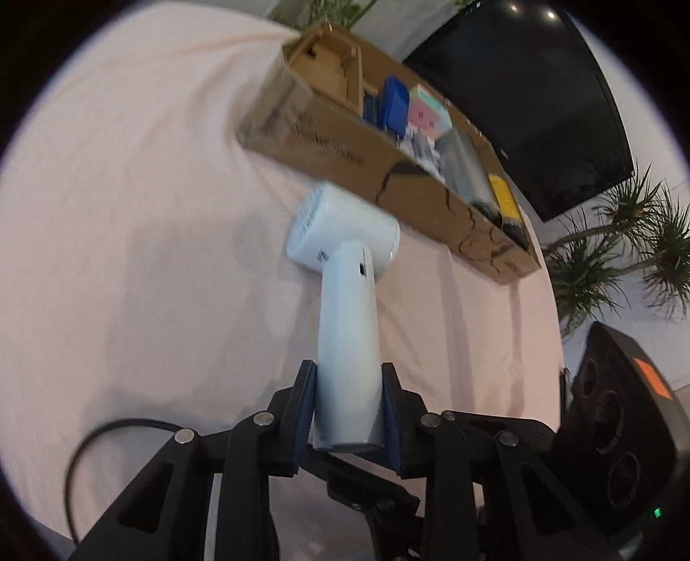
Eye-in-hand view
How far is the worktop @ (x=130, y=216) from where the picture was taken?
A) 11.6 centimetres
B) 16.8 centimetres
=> A) 11.6 centimetres
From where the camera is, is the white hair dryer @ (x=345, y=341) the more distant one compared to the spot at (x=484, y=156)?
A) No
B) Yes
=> A) No
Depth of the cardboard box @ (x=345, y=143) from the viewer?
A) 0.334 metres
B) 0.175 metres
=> B) 0.175 metres
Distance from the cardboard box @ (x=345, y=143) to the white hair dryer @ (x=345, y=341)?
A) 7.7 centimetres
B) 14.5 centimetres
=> B) 14.5 centimetres
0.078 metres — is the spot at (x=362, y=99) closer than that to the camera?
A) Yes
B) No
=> B) No
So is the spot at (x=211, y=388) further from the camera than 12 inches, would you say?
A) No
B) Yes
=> A) No
